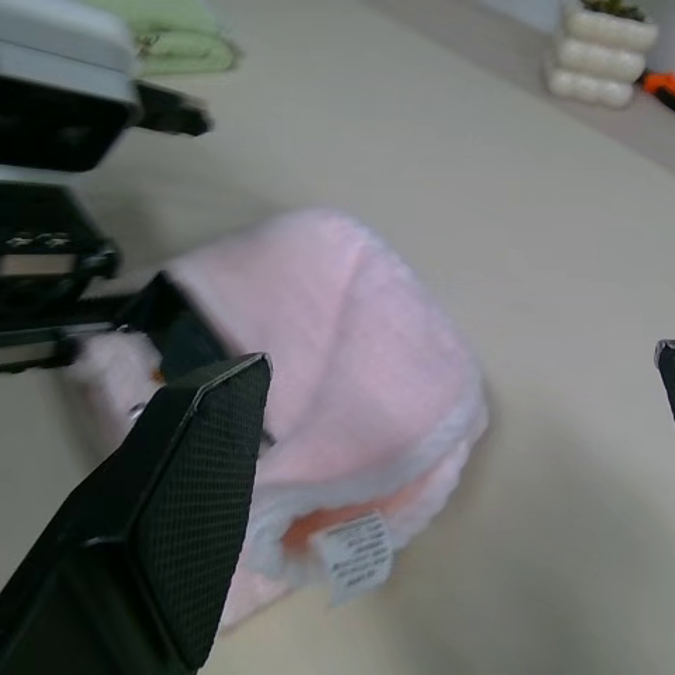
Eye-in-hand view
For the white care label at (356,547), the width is 2.1 cm.
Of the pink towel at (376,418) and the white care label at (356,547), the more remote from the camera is the pink towel.
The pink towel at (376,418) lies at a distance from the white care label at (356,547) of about 4.9 cm.
